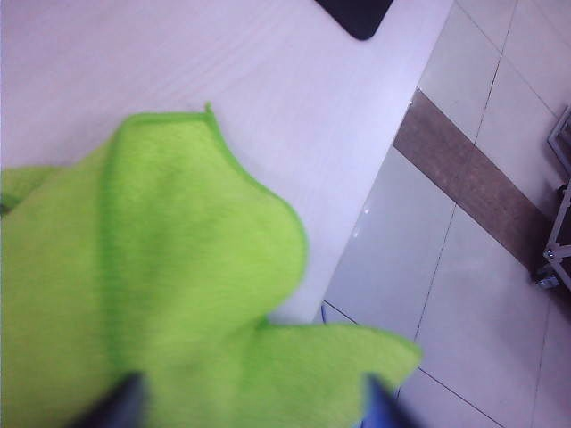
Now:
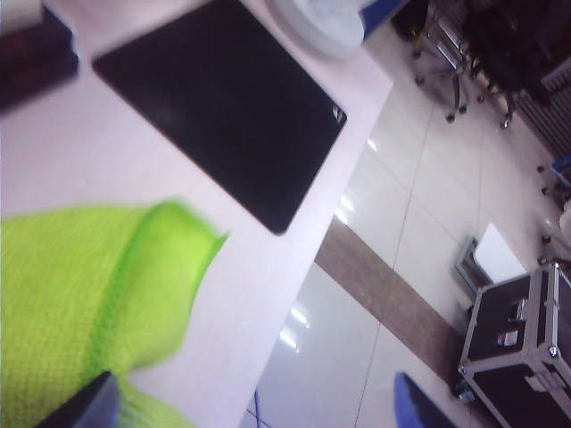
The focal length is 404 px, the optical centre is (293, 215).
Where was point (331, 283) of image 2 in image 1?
[401, 160]
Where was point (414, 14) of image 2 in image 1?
out of view
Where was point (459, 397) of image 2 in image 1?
[539, 282]
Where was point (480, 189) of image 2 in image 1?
out of view
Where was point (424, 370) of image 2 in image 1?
[502, 254]
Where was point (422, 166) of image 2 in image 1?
[517, 18]
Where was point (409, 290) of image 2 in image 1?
[491, 168]
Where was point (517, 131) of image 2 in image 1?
out of view
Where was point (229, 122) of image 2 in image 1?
out of view
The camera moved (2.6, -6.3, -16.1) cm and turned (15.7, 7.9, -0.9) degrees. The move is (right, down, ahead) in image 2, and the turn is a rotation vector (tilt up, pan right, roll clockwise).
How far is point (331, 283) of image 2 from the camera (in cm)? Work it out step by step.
In image 1: (401, 160)
Lens distortion: small
With the camera's turn undone = (401, 160) rotated by (-15.7, -7.9, 0.9) degrees = (343, 273)
Parallax in x = 343 − 331 = 12 px
Pixels from centre = 343 − 293 = 50 px
Depth = (focal length × move right − pixels from centre × move ahead) ÷ parallax = (404 × 2.6 − 50 × (-16.1)) ÷ 12 = (1050.4 − (-805)) ÷ 12 = 1855.4 ÷ 12 = 154.6 cm
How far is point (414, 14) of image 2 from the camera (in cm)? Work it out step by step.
In image 1: out of view, so can't triangulate
Estimated depth ≈ 319.3 cm
